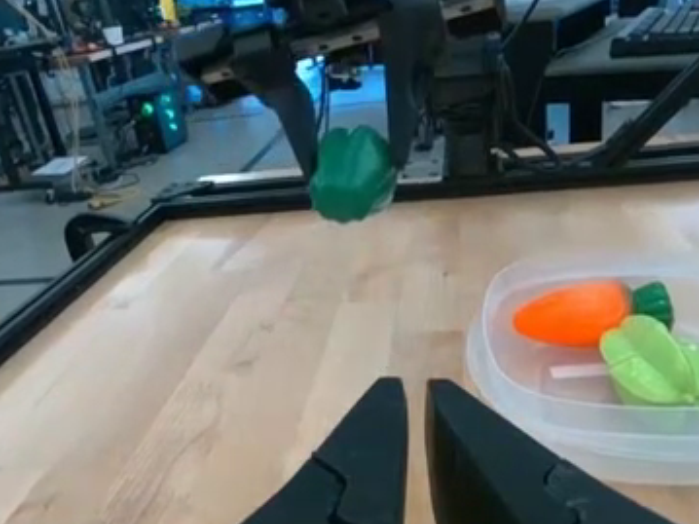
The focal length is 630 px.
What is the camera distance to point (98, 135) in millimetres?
4094

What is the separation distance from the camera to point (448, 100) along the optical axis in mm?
649

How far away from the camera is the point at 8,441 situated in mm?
391

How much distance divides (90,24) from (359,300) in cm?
433.7

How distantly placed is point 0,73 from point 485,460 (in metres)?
4.49

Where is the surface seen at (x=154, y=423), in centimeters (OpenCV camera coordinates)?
(-12.0, 10.0, 38.6)

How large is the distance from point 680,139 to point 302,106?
0.52 metres

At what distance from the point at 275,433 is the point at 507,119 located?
0.47m

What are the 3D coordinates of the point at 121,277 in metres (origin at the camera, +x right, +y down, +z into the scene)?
(-0.218, 0.016, 0.607)

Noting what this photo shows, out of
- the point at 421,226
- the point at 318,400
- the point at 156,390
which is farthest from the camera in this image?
the point at 421,226

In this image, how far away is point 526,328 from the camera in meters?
0.38

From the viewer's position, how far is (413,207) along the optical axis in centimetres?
66.7

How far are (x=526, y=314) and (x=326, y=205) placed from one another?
0.468ft

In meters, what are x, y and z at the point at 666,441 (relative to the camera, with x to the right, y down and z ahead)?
(0.135, 0.076, 0.259)

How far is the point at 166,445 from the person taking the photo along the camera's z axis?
0.36 meters

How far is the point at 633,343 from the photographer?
321 millimetres

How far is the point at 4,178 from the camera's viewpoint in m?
4.39

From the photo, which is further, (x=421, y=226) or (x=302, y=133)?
(x=421, y=226)

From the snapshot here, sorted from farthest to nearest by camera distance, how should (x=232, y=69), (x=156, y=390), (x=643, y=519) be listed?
(x=156, y=390) → (x=232, y=69) → (x=643, y=519)

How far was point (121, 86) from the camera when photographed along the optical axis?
14.439 feet

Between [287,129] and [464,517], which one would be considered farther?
[287,129]

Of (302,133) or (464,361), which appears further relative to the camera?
(464,361)

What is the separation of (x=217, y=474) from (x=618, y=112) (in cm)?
89.9
